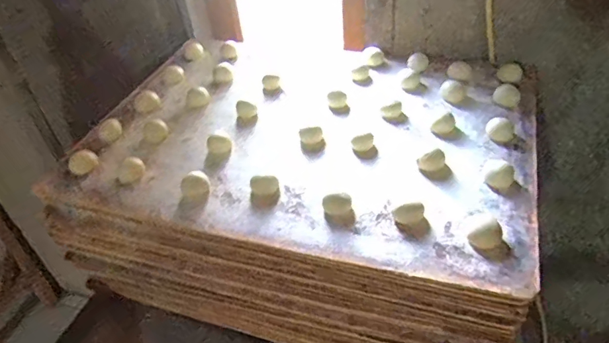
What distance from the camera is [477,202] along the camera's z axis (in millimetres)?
506

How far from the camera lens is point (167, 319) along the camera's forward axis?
2.248 ft

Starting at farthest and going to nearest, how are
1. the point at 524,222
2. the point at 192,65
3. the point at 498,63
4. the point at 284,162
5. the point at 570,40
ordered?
the point at 192,65 > the point at 498,63 > the point at 570,40 > the point at 284,162 > the point at 524,222

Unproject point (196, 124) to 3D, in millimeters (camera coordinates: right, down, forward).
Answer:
(-155, -67, 667)

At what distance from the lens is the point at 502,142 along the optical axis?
0.57 metres

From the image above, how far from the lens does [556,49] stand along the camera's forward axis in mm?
686

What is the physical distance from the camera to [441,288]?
17.58 inches

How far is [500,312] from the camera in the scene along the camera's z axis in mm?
442

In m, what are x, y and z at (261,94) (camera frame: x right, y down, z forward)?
(-0.067, -0.119, 0.714)

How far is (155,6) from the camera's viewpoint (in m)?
0.89

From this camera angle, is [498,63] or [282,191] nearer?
[282,191]

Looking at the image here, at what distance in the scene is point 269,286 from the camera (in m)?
0.55

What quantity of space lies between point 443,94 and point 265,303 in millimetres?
374

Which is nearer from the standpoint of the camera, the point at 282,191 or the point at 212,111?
the point at 282,191

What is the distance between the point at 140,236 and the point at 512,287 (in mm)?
427

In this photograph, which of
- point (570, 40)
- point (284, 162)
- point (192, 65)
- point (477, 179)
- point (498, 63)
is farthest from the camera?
point (192, 65)

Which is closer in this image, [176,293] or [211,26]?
[176,293]

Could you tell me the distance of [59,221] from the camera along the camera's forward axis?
0.63 m

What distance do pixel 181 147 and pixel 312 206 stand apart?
0.22 m

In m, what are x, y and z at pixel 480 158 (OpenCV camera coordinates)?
(0.211, -0.015, 0.553)

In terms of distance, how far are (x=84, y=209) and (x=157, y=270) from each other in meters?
0.12

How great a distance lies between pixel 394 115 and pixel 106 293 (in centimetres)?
52.3

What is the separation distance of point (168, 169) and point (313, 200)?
201mm
